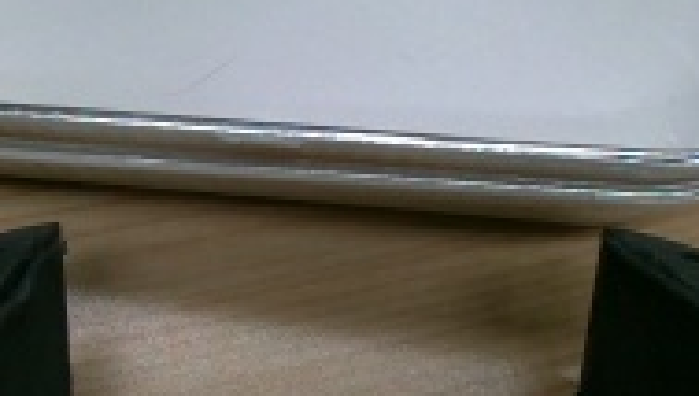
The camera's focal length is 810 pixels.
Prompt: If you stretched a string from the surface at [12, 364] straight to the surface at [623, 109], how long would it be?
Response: about 96mm

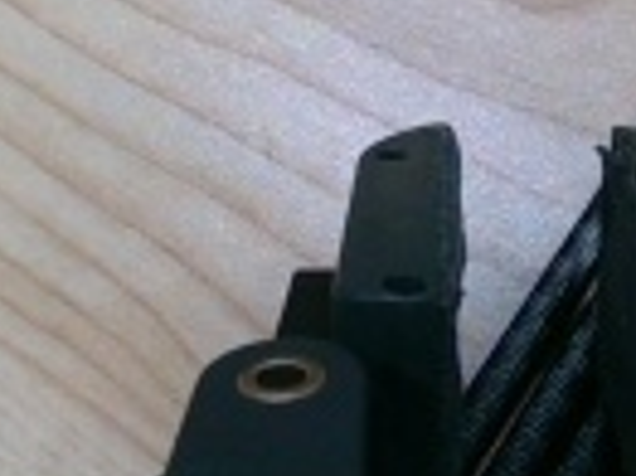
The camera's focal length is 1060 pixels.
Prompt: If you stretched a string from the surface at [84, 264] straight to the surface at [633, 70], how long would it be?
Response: about 70mm

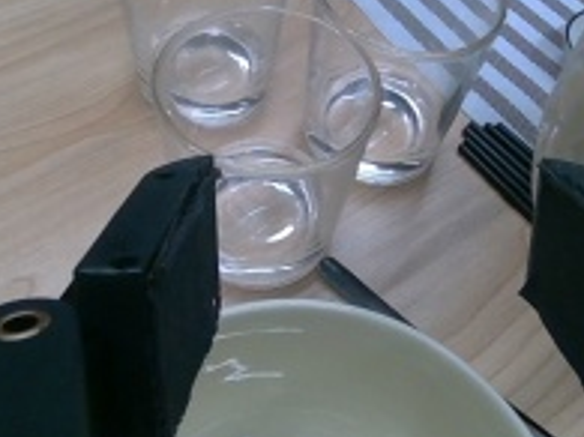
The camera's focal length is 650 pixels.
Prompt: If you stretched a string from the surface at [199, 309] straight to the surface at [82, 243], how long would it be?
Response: about 187mm

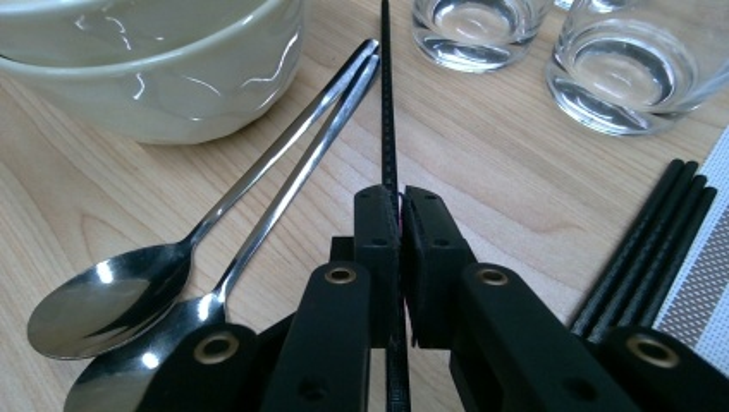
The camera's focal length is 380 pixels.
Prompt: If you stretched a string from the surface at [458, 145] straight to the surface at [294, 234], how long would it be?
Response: about 80mm

